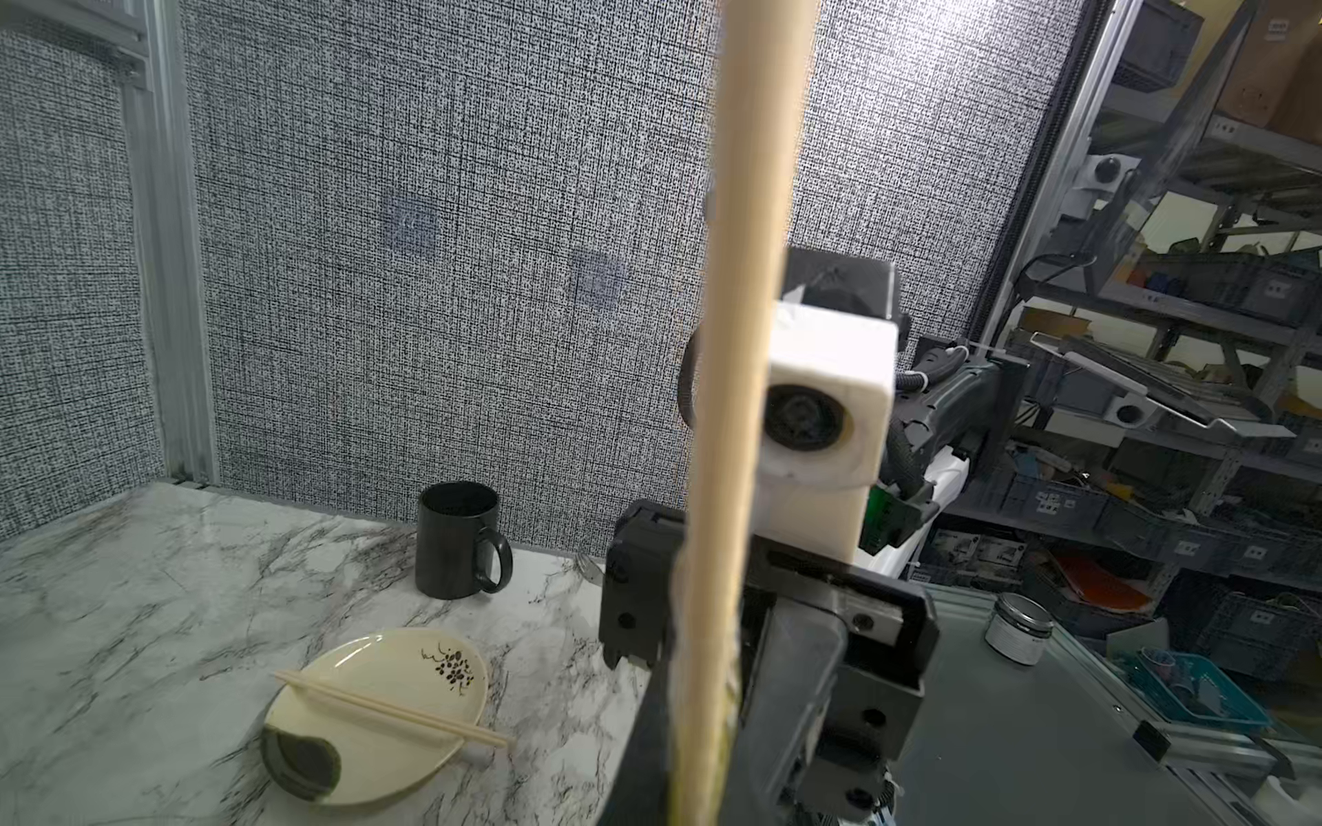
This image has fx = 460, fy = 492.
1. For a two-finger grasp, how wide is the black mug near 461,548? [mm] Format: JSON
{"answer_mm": 90}
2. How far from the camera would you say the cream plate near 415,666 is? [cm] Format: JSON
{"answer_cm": 40.1}
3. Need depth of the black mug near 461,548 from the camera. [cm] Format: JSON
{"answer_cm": 48.0}
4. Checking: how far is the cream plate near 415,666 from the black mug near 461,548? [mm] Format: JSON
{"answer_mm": 109}
